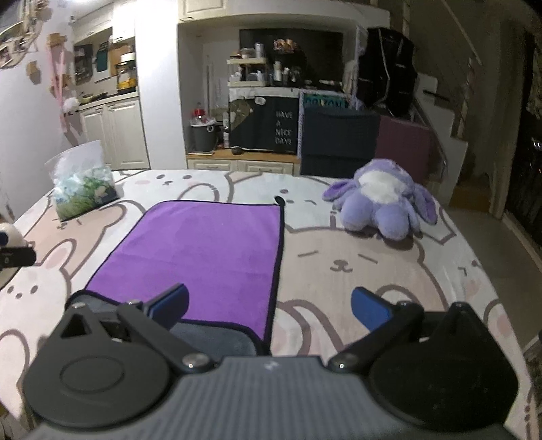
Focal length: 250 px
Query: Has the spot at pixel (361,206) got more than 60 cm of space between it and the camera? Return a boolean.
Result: False
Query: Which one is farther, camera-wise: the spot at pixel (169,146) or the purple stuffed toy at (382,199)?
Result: The spot at pixel (169,146).
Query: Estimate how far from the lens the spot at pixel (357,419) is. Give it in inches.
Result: 1.4 in.
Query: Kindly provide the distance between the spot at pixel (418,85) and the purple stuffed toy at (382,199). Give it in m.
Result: 1.809 m.
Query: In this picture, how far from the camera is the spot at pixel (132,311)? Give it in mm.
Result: 79 mm.
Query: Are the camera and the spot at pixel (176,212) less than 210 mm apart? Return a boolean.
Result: False
